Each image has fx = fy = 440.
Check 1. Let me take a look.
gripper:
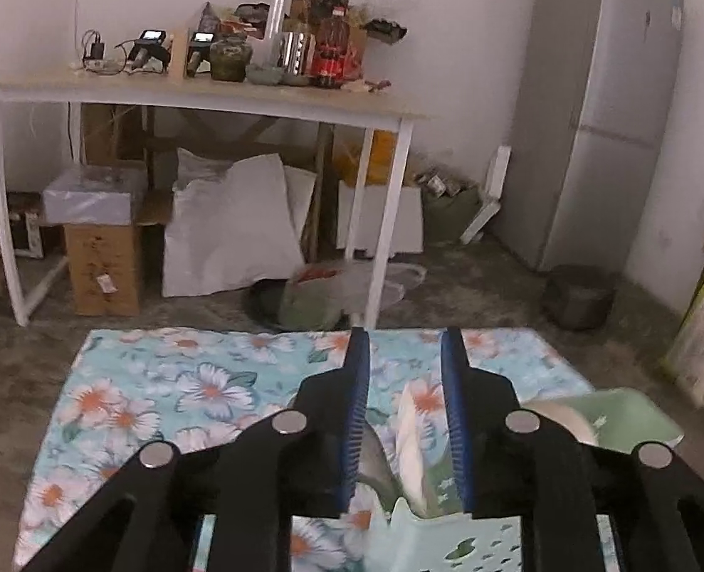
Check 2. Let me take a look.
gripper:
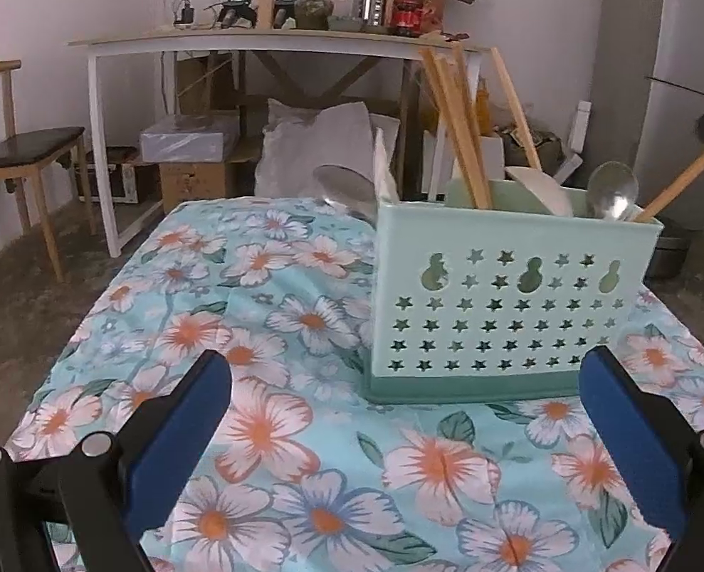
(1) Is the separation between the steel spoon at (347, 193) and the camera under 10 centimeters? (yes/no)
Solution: No
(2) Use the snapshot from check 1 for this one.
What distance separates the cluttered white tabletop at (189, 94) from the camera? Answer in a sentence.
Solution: It's roughly 88.2 centimeters from the lens.
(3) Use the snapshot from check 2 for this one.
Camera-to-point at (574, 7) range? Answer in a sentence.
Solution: That's 181.5 centimeters.
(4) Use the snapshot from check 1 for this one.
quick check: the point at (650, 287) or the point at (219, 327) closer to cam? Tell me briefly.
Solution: The point at (219, 327), I think.
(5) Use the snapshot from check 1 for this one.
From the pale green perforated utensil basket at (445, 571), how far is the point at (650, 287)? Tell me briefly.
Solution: About 237.1 centimeters, straight-line.
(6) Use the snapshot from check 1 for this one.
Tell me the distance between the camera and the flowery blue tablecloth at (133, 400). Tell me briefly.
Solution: About 36.7 centimeters from the camera.
